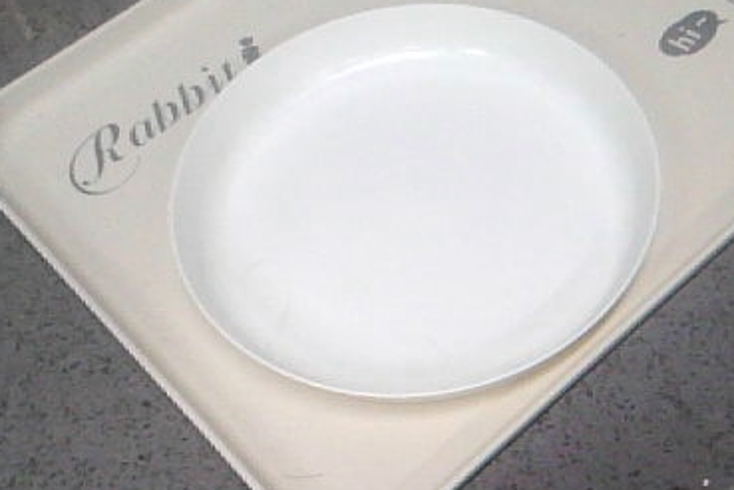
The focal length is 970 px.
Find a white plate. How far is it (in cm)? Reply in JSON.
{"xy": [418, 196], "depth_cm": 38.4}
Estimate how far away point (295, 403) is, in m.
0.35
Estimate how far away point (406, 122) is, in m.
0.40
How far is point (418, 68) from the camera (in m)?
0.41
